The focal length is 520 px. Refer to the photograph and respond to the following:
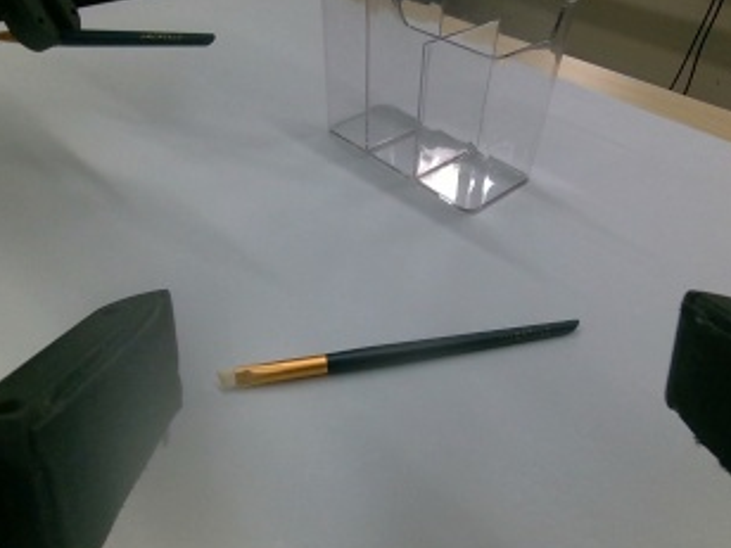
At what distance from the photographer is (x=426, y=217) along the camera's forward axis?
0.911 ft

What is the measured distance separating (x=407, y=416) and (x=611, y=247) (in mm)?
146

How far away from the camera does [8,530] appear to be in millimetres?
56

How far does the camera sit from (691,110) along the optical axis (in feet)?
1.377

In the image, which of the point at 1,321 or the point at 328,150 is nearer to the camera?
the point at 1,321

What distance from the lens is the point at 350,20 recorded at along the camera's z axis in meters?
0.277

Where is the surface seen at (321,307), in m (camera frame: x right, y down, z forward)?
(-0.019, 0.015, 0.229)

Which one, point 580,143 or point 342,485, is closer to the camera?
point 342,485

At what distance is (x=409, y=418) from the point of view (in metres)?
0.188

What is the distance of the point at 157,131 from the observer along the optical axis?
34.3cm

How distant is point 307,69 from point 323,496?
0.348 metres

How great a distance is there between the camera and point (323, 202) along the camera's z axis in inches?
11.28

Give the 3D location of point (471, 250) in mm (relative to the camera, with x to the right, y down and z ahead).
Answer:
(53, -12, 257)

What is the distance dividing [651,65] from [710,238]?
4.306 ft

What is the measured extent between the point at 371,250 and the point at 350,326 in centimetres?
5.1

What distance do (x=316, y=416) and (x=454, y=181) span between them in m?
0.147

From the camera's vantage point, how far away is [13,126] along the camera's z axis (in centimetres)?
34.5

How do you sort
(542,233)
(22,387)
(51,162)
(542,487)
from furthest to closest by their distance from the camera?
(51,162) → (542,233) → (542,487) → (22,387)

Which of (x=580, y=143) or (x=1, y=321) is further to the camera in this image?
(x=580, y=143)

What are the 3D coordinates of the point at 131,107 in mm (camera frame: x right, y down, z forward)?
(-165, -118, 366)

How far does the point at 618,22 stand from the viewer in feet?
4.367

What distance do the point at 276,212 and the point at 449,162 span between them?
0.096 meters

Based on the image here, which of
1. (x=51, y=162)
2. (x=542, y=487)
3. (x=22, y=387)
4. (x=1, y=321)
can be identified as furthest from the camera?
(x=51, y=162)
